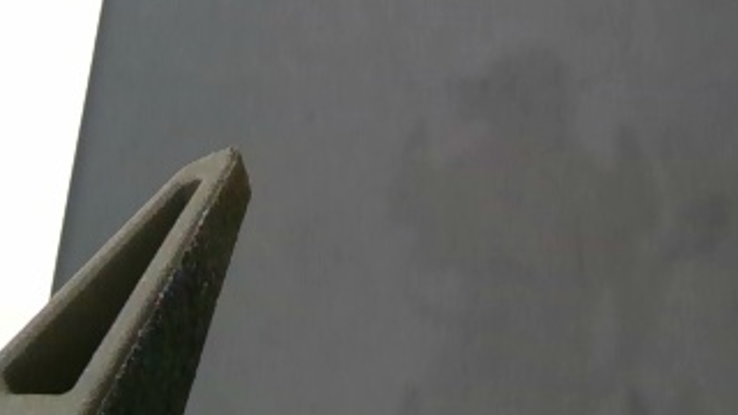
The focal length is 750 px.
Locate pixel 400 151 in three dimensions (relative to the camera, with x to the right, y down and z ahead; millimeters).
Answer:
(18, -31, 406)

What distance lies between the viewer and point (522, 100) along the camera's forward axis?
400mm

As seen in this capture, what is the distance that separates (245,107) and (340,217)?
8.6 centimetres

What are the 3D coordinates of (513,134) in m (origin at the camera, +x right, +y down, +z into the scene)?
(0.078, -0.039, 0.395)

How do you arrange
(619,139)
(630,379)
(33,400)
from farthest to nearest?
(619,139), (630,379), (33,400)

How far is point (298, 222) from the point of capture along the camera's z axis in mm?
407

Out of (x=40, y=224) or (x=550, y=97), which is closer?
(x=550, y=97)

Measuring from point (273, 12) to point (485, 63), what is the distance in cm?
12.8

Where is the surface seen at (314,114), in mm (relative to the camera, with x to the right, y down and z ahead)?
(-28, -52, 422)

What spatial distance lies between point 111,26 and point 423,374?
27.5 centimetres

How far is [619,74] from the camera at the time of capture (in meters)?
0.392

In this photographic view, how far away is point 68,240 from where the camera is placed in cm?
43.0

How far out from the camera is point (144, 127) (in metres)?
0.440

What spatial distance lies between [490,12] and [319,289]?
0.181 meters

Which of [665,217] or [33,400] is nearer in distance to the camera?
[33,400]

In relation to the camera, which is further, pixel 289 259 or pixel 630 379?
pixel 289 259

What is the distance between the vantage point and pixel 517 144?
0.394 meters

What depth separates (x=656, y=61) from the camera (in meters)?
0.390

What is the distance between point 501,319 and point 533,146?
9.4cm

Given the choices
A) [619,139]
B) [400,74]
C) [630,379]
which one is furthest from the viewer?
[400,74]

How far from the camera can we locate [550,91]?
398mm

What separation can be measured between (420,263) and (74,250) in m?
0.188

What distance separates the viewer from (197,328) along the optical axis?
0.106 metres
